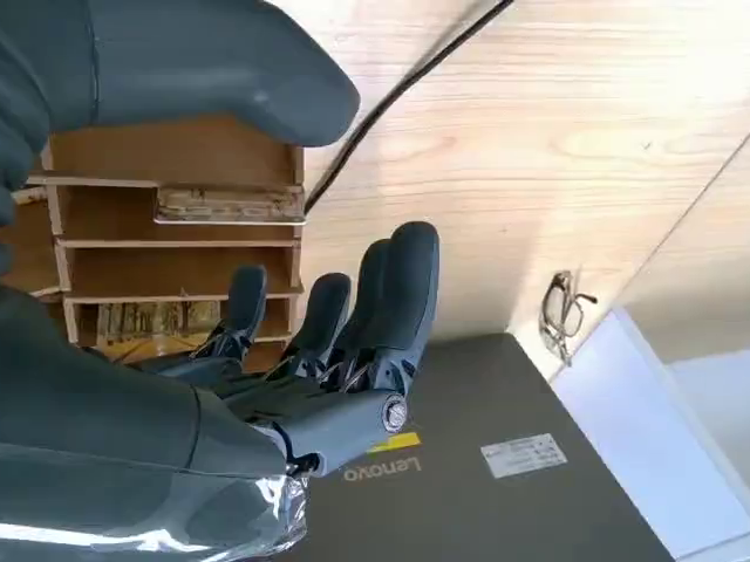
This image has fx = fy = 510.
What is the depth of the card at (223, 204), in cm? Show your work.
True size ≈ 5.6 cm
Edge pixels: (156, 204), (301, 206)
Size in pixels = sqrt((301 - 156)^2 + (206 - 204)^2) = 145 px
Depth = focal length * true size / size in pixels = 510 * 5.6 / 145 = 19.7 cm
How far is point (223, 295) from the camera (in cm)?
23.3
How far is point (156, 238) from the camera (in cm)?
21.2
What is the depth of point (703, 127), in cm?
36.8
